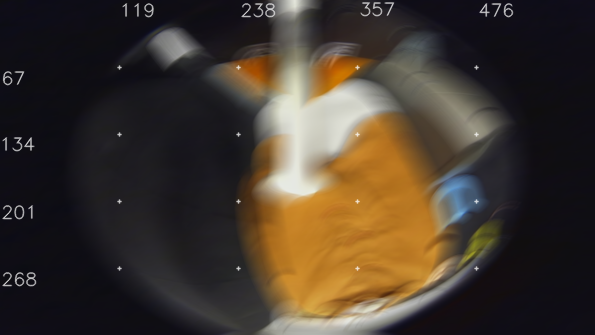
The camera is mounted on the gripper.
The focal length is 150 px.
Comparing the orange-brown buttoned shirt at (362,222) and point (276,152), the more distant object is point (276,152).
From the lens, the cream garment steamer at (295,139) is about 142 mm away.
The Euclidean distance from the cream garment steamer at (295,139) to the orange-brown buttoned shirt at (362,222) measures 255 mm.
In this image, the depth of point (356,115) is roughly 335 mm.
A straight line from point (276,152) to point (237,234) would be 620 mm long.
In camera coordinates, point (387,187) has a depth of 278 mm.
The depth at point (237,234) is 680 mm.
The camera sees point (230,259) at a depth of 555 mm.
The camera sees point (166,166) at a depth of 449 mm.
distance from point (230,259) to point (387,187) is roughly 768 mm
